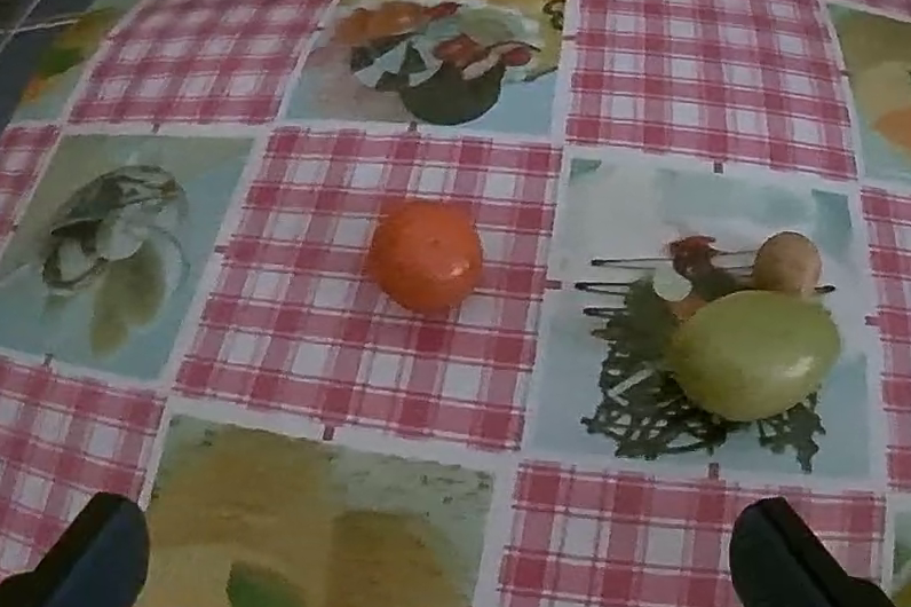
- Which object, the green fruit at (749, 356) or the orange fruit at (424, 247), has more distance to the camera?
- The orange fruit is further.
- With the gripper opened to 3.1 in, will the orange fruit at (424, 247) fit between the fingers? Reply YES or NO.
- YES
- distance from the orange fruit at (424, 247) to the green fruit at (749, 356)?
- About 0.103 m apart.
